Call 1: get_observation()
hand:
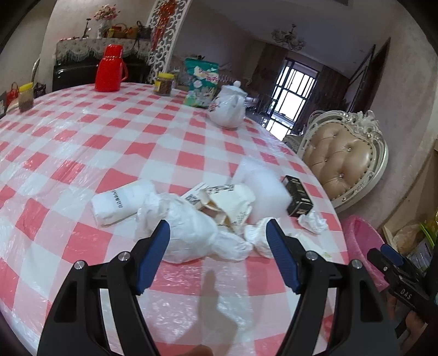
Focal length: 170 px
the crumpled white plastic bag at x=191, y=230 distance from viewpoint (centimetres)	15
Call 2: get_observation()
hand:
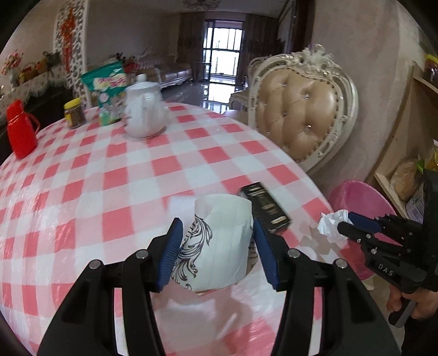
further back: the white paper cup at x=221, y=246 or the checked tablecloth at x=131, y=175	checked tablecloth
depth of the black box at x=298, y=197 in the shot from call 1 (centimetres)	29
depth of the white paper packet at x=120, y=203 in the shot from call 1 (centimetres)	18
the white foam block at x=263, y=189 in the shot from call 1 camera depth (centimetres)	24
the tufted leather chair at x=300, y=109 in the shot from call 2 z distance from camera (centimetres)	53
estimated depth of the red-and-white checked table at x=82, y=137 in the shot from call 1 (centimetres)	29
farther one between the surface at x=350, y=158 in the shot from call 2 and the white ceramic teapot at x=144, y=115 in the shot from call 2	surface at x=350, y=158 in the shot from call 2
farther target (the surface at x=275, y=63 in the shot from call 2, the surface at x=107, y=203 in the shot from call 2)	surface at x=275, y=63 in the shot from call 2
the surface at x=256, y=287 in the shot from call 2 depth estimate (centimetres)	18
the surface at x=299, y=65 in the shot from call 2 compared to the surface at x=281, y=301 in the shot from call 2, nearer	surface at x=281, y=301 in the shot from call 2
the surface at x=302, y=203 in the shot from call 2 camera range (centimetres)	29
